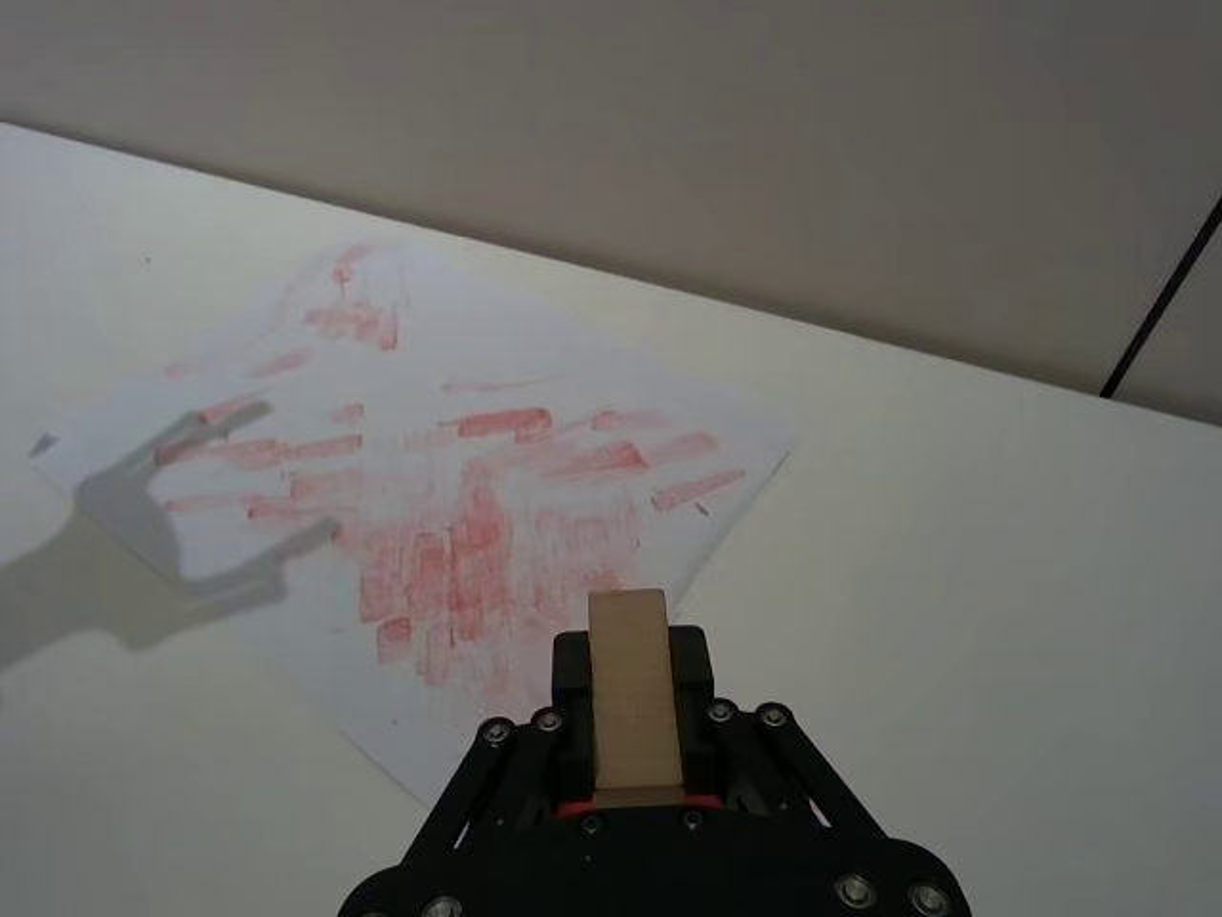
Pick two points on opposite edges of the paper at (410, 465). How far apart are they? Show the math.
Physical size ≈ 20.9 cm
Endpoints: (254, 648), (546, 307)
Size in the image = √((546 − 254)² + (648 − 307)²) = 449 px
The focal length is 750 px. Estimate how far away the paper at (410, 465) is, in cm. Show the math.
Depth = focal length × physical size ÷ size in the image = 750 × 20.9 ÷ 449 = 34.9 cm
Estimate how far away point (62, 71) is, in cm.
49.6
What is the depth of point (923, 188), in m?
0.31
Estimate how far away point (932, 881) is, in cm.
10.0
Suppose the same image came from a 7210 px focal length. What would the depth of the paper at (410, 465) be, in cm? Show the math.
Depth = focal length × physical size ÷ size in the image = 7210 × 20.9 ÷ 449 = 335.6 cm
